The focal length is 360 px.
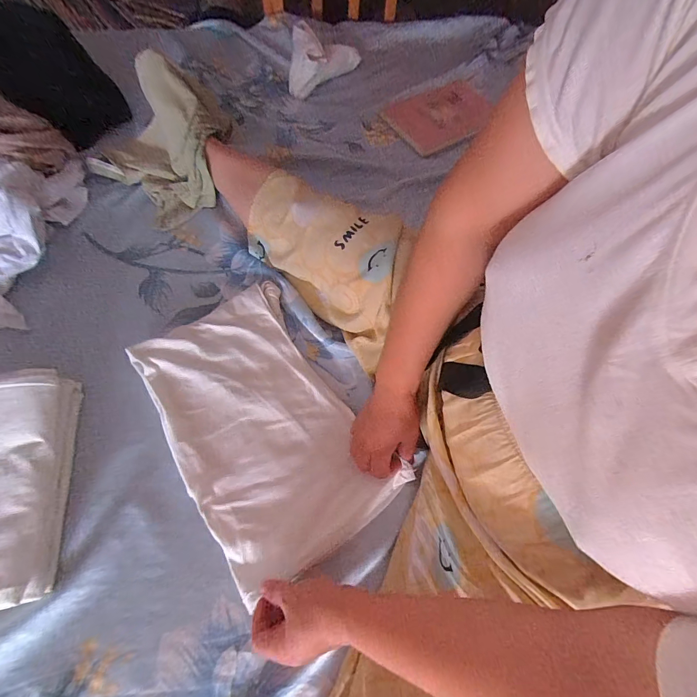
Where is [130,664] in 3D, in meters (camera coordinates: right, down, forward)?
(-0.236, 0.342, 0.385)

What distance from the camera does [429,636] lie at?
272 mm

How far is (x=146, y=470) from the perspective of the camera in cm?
47.8

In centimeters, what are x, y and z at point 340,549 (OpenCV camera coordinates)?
(-0.9, 24.6, 43.6)

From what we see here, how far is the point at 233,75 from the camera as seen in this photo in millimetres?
848

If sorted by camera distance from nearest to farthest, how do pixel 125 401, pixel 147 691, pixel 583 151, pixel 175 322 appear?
pixel 583 151
pixel 147 691
pixel 125 401
pixel 175 322

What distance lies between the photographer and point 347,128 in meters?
0.806

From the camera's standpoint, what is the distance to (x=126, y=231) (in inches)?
25.50

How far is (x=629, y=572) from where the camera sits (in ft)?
0.591

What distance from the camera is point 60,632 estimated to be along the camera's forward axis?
0.393m

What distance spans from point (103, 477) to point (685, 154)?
0.627m

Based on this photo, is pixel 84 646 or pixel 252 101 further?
pixel 252 101

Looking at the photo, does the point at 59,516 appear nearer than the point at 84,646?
No

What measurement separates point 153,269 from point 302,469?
43.4 centimetres

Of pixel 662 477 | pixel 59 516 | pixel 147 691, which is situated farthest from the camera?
pixel 59 516

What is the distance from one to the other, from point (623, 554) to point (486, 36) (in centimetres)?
125.2

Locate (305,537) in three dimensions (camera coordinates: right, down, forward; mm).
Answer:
(-52, 232, 438)

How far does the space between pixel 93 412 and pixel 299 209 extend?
0.427 m

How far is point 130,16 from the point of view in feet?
4.101

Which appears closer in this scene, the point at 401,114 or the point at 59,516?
the point at 59,516

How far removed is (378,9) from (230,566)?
157.3cm

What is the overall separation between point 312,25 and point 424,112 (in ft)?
1.256

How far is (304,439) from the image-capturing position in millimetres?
495
